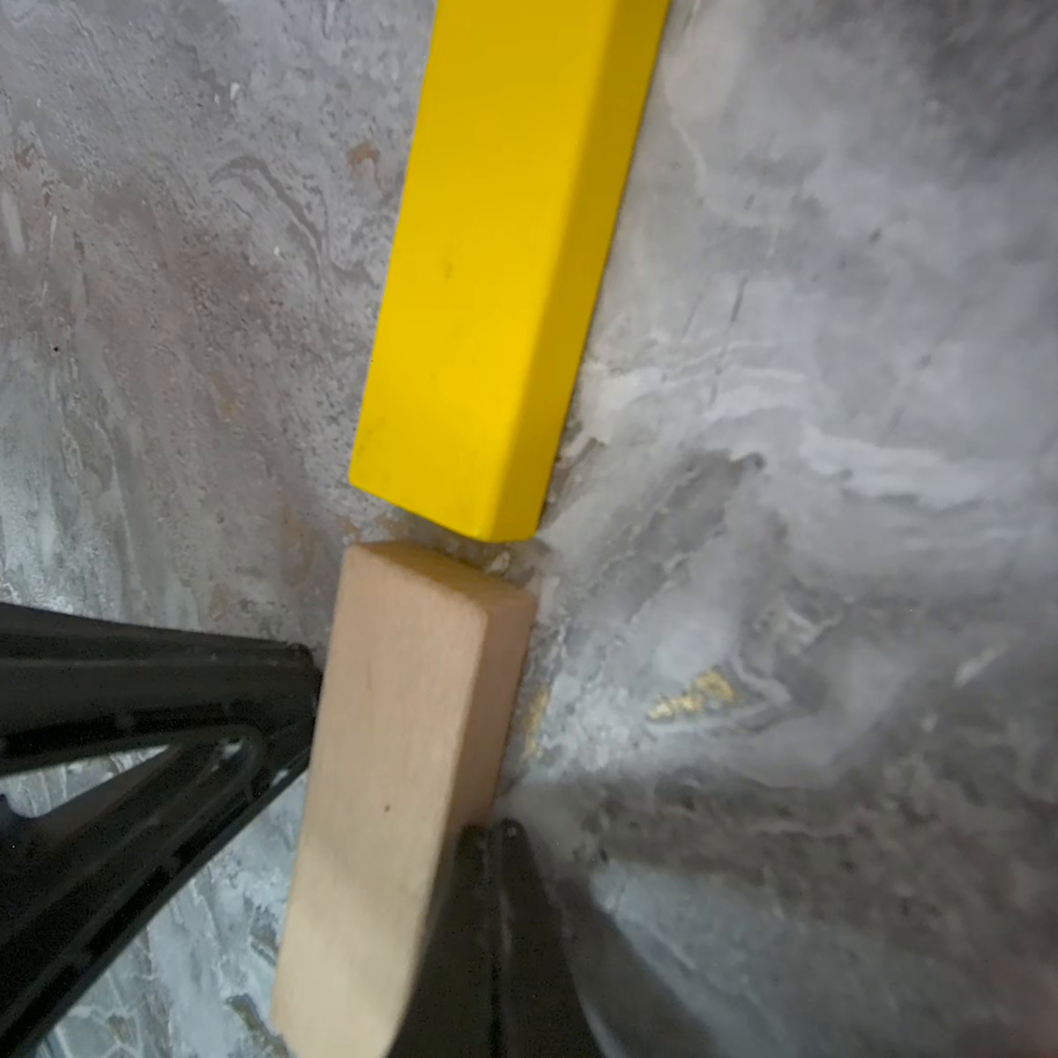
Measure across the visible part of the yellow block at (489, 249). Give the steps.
True size: about 3.1 cm
Edge pixels: (398, 228), (600, 276)
Size in pixels = sqrt((600 - 398)^2 + (276 - 228)^2) = 208 px
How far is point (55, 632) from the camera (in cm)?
9.3
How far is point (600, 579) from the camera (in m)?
0.087
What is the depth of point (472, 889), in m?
0.077
